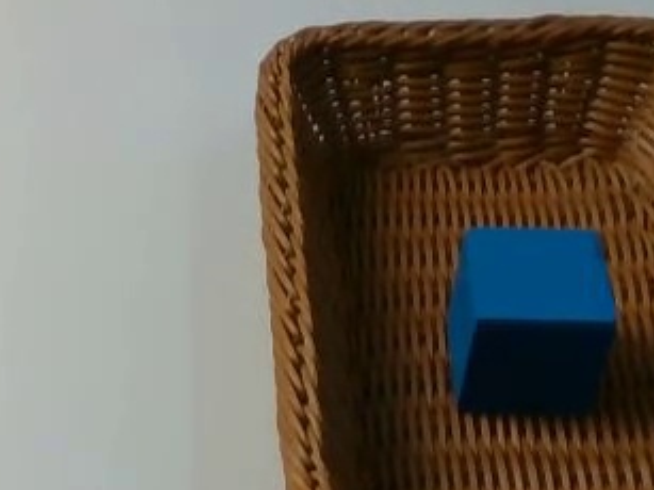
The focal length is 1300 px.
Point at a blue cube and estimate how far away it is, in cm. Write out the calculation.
Pixel: (533, 305)
Endpoints: (531, 229), (531, 414)
Span in pixels = 414 - 229 = 185 px
True span ≈ 7.0 cm
Depth = focal length × true span / span in pixels = 1300 × 7.0 / 185 = 49.2 cm
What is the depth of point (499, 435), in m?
0.497
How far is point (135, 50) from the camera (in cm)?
68.9
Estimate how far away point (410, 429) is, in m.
0.499
